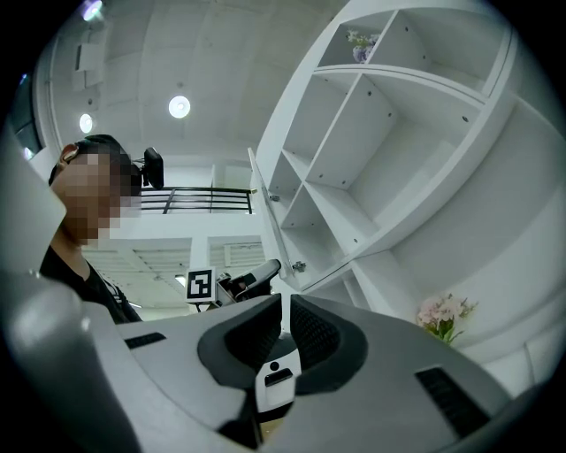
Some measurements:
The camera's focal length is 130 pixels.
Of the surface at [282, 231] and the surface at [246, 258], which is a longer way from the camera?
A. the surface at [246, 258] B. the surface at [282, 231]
A.

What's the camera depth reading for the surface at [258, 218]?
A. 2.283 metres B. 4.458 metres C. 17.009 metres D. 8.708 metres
A.

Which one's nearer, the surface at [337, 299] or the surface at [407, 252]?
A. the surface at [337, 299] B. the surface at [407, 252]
B.

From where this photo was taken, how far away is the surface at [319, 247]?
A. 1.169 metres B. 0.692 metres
B.

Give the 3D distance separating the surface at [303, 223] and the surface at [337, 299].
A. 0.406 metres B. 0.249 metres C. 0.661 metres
A.

